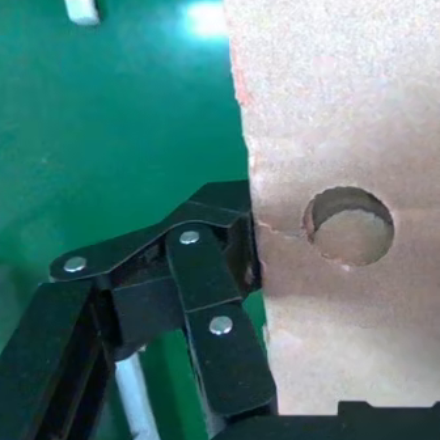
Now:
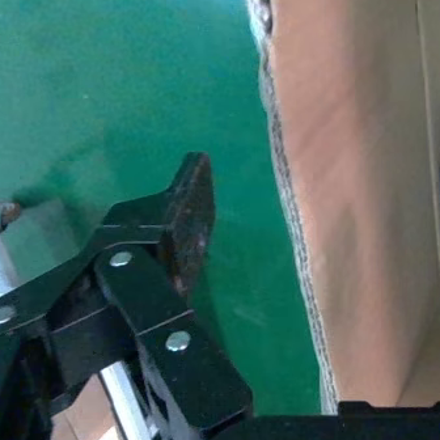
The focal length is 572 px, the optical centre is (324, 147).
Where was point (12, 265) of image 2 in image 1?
out of view
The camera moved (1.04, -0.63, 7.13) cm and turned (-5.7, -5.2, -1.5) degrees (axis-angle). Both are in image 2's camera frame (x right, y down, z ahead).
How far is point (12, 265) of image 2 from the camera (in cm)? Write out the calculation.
Match in image 1: out of view, so can't triangulate
Depth by eye: about 187.9 cm
